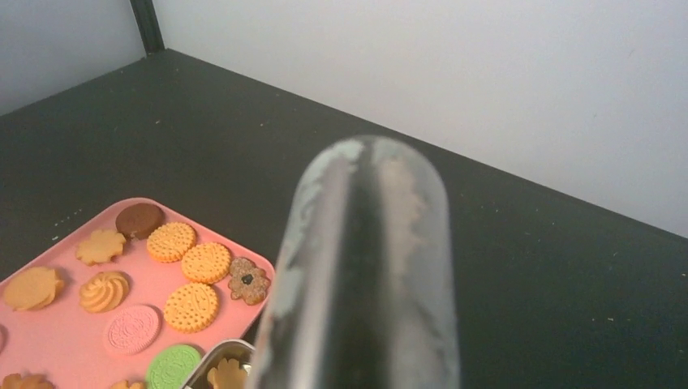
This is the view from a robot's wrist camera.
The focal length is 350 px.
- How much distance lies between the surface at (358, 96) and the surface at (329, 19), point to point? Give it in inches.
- About 5 in.
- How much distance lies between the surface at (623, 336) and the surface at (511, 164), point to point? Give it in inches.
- About 10 in.
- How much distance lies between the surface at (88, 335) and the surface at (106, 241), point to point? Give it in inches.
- About 4 in.
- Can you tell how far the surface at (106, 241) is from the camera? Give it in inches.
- That's 14 in.
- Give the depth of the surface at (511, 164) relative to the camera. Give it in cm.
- 52 cm, roughly.
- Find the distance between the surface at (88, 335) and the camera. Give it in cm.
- 30 cm or so.
